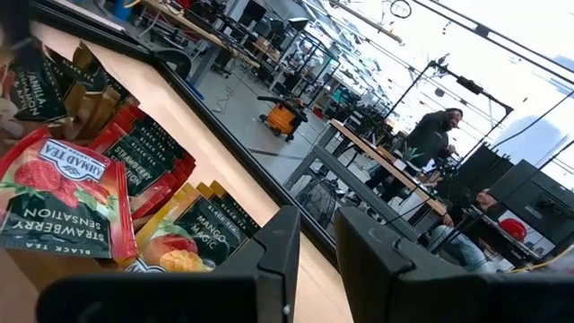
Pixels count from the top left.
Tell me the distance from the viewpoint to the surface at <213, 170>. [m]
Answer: 0.397 m
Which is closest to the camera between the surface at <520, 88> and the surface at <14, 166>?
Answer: the surface at <14, 166>
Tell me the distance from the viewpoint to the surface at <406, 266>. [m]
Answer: 0.061 m
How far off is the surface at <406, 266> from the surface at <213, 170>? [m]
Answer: 0.360 m
